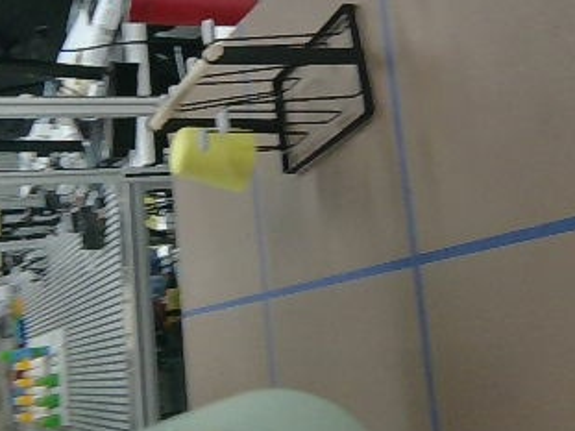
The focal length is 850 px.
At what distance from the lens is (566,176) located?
56.6 centimetres

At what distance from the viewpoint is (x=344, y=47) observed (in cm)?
77.6

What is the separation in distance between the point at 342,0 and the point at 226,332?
0.439 meters

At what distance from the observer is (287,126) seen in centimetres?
87.8

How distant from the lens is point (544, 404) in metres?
0.603

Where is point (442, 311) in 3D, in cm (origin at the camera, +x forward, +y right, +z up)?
(68.9, 12.5, -7.7)

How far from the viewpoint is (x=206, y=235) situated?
1.067m

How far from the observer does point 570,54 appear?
552mm

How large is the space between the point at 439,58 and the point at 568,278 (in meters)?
0.204

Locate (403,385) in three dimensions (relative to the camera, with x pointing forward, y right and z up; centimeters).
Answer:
(74.3, 10.0, -14.5)

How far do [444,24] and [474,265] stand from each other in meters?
0.189

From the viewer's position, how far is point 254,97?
0.921m

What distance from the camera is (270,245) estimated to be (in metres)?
0.928

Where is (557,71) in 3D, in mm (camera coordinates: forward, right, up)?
(563, 183, 97)

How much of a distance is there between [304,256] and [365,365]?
0.137 metres

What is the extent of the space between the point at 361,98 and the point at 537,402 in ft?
1.000

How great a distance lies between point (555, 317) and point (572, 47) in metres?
0.185

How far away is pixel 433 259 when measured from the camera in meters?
0.695
